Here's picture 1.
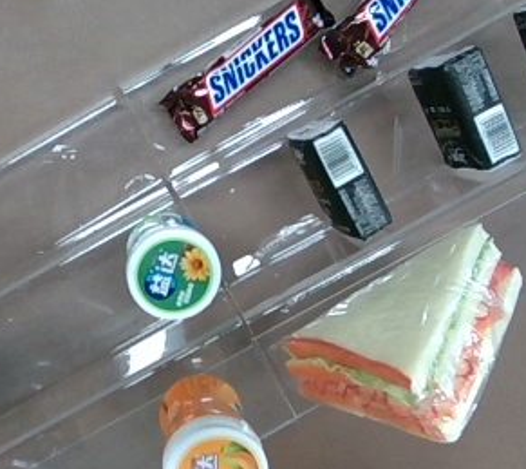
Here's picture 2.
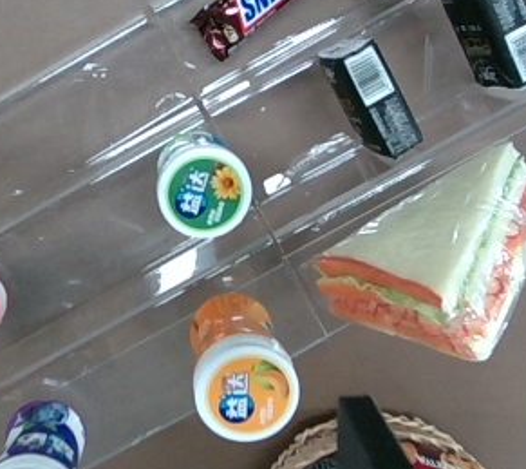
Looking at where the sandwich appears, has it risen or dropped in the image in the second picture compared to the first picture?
risen
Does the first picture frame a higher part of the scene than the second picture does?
yes
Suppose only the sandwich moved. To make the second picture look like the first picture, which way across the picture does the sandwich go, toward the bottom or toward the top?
toward the bottom
